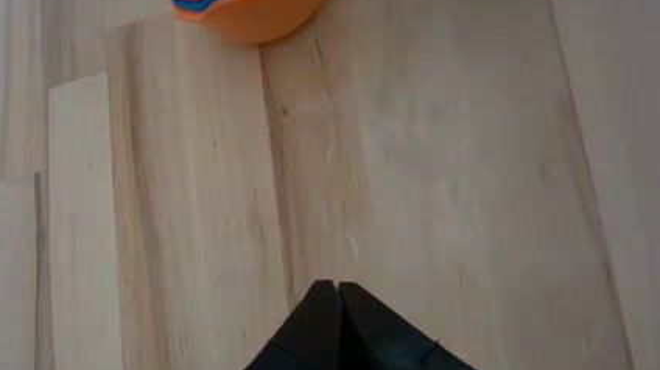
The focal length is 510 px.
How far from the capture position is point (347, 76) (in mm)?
253

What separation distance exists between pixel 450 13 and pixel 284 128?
96 millimetres

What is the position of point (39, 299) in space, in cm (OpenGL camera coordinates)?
(-16.2, -6.3, -26.6)

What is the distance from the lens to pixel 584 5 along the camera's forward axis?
23.5 centimetres

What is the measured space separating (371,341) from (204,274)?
0.607 ft

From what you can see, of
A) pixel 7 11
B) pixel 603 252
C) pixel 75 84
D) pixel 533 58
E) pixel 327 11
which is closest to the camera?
pixel 603 252

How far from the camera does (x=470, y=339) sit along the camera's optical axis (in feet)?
0.700

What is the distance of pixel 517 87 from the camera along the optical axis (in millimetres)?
233

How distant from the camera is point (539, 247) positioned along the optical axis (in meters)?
0.216

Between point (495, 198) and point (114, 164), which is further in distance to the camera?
point (114, 164)

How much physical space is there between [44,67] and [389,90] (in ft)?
0.685

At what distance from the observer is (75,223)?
0.887 feet

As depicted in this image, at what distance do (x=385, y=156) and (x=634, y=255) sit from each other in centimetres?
11.0

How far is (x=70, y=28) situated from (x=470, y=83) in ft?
0.764

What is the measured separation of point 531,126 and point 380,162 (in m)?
0.067

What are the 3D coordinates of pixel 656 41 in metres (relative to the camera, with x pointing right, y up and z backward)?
(0.137, 0.060, -0.225)

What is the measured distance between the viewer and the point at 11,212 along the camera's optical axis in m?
0.282

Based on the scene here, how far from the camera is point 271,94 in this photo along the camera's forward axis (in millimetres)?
260

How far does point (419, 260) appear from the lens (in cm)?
22.6

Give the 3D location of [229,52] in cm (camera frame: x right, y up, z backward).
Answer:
(-5.4, 7.0, -27.1)

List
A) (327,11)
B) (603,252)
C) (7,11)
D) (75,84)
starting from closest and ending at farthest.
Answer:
(603,252)
(327,11)
(75,84)
(7,11)

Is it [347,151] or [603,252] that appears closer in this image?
[603,252]

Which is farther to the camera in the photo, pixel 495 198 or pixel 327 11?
pixel 327 11
